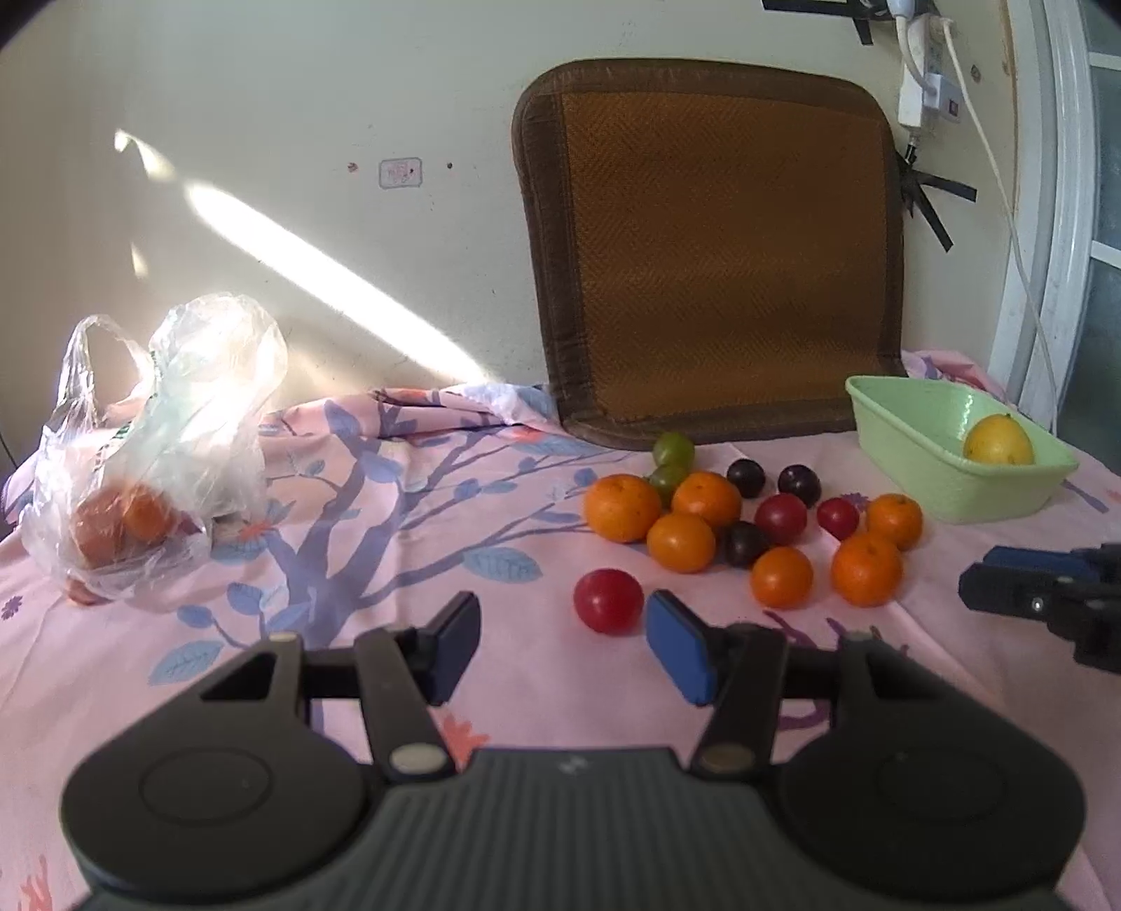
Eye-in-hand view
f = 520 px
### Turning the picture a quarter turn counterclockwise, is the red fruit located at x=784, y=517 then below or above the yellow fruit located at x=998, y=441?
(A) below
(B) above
A

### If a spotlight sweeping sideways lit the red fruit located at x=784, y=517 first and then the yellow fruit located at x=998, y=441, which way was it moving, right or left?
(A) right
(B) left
A

